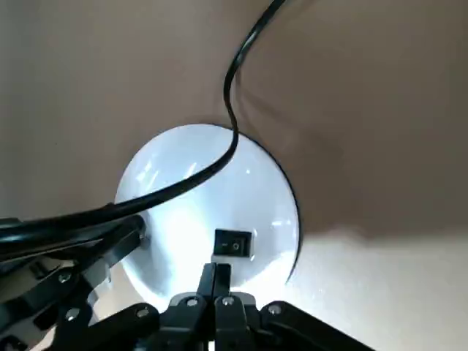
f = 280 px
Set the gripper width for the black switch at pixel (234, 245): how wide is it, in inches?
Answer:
Roughly 0.6 inches
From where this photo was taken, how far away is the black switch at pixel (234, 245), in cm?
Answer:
Roughly 18.0 centimetres
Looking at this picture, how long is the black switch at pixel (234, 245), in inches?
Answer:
Roughly 1.0 inches
